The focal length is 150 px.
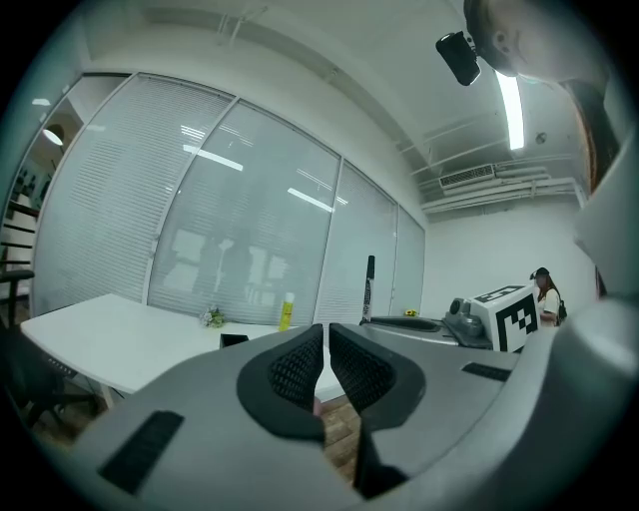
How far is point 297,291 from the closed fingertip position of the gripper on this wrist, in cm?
96.3

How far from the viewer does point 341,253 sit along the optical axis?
1.286 metres

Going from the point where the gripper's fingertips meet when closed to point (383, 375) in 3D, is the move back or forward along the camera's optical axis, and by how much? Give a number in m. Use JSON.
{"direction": "back", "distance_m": 0.054}

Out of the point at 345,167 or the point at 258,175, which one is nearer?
the point at 258,175

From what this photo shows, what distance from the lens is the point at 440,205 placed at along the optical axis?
7.225 ft

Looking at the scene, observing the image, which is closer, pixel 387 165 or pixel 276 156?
pixel 276 156

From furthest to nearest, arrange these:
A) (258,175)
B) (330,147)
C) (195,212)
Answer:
(330,147), (258,175), (195,212)

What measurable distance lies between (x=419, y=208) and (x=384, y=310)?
2.018 m

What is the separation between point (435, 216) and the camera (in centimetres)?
251.5

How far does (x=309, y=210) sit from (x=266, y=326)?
87.5cm

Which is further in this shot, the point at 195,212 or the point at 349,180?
the point at 349,180

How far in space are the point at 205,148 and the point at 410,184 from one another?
287.2cm

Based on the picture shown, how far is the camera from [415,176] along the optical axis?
2.494 meters

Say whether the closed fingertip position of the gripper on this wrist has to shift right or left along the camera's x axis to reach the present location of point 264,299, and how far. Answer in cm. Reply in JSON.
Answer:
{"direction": "left", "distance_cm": 36.6}

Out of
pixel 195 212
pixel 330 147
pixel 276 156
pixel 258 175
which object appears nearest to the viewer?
pixel 195 212

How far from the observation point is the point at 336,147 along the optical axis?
1.359 m

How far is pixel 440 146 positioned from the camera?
177.6cm

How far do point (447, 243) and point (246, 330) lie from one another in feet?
10.266

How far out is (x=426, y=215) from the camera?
8.581ft

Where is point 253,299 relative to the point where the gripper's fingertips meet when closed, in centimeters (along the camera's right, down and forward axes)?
(-42.4, 23.2, 75.1)

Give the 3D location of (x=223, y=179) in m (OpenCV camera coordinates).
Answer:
(-0.604, -0.463, 0.784)

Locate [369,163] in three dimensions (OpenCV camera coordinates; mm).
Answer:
(607, -1119, 1648)

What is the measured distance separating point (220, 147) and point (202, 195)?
0.364 m

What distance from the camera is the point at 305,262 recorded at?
108.1 cm

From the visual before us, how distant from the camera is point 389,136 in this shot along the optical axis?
2021 mm

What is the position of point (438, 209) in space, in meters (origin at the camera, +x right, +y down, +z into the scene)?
(2.127, -0.806, 2.252)

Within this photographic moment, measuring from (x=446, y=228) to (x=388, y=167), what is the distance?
1605 mm
